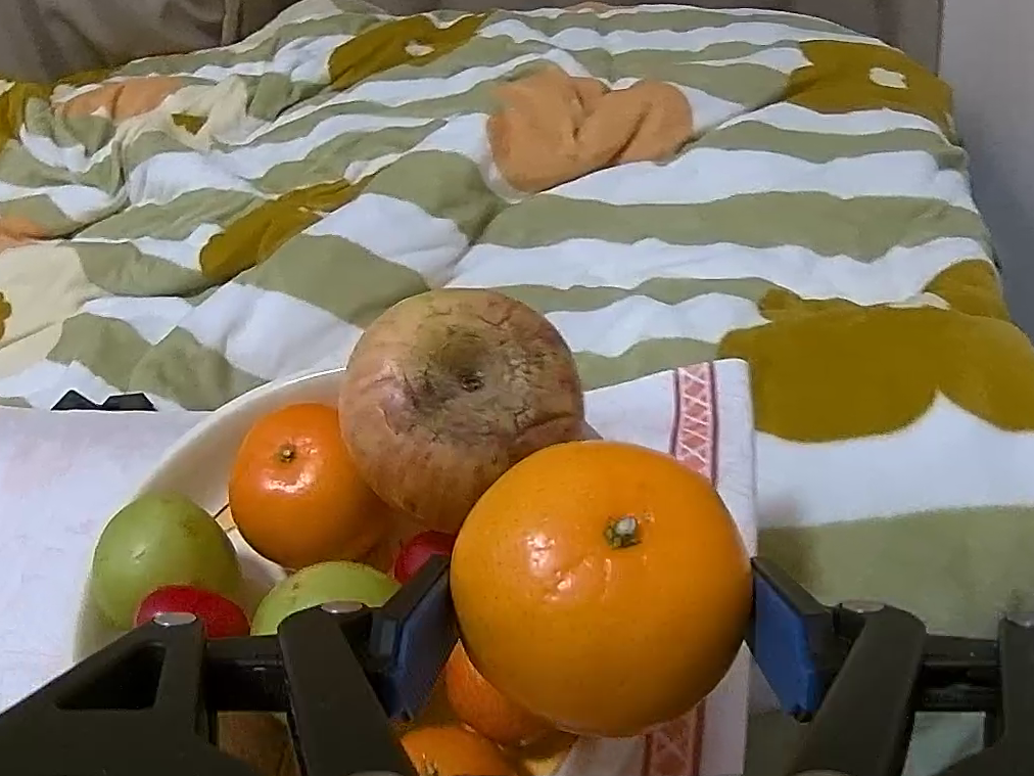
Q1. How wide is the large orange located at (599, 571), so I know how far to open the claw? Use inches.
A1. 2.0 in, roughly.

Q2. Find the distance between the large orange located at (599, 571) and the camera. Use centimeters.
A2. Maybe 11.4 cm.

